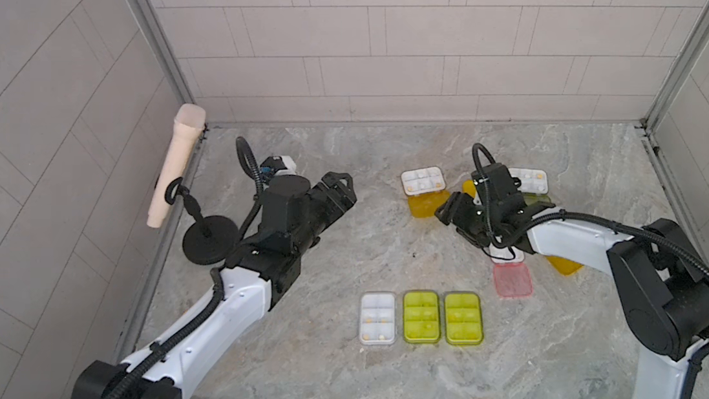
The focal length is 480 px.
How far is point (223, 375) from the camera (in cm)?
82.4
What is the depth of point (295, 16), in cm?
102.9
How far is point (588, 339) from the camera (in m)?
0.877
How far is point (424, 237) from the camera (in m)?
1.015
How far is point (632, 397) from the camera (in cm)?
81.2
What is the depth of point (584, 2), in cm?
101.5
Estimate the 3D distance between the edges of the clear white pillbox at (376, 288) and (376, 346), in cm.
10.5
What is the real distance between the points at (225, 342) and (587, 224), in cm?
46.2
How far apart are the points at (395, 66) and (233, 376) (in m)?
0.731
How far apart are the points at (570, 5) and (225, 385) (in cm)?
99.5
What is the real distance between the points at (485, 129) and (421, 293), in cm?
48.9
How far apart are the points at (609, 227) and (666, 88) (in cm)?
74.1
